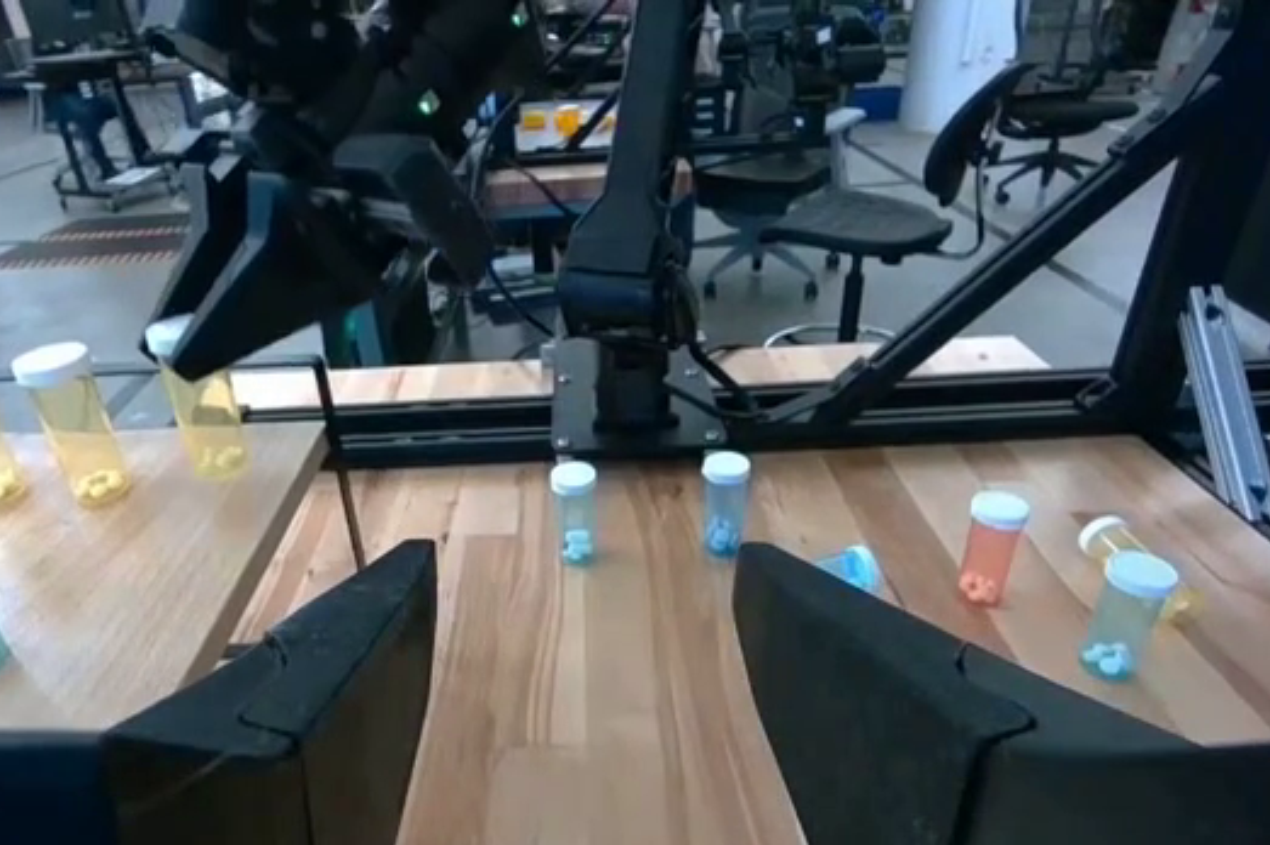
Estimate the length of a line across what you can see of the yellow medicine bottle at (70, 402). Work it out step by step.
True size: about 6.3 cm
Endpoints: (44, 349), (118, 497)
Apparent size = sqrt((118 - 44)^2 + (497 - 349)^2) = 165 px
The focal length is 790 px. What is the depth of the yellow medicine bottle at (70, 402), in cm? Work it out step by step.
Distance = focal length * true size / apparent size = 790 * 6.3 / 165 = 30.2 cm
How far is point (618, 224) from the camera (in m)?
0.517
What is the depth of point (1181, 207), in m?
0.479
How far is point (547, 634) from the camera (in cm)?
43.7
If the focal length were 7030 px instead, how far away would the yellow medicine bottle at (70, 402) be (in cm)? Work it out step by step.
Distance = focal length * true size / apparent size = 7030 * 6.3 / 165 = 268.4 cm
